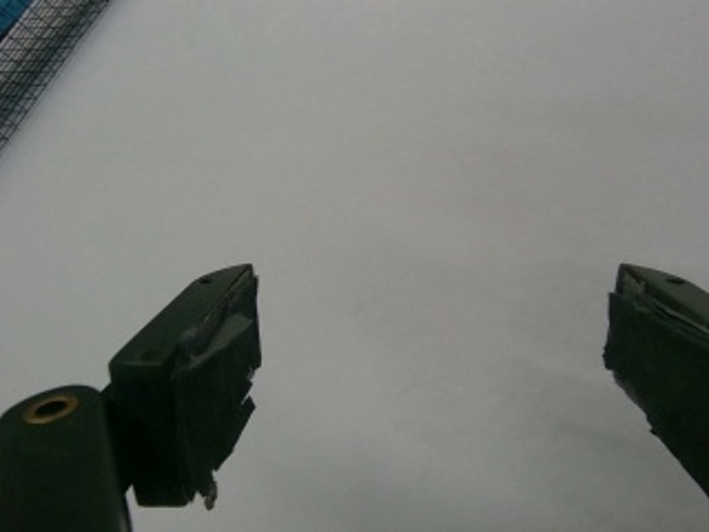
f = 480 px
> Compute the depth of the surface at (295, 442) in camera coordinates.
about 17.3 centimetres
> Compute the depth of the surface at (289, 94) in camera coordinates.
about 25.9 centimetres
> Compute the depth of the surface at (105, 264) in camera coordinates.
about 26.7 centimetres
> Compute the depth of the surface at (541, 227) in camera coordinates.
about 16.3 centimetres
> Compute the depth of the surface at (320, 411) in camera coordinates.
about 17.4 centimetres
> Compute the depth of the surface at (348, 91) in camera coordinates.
about 24.0 centimetres
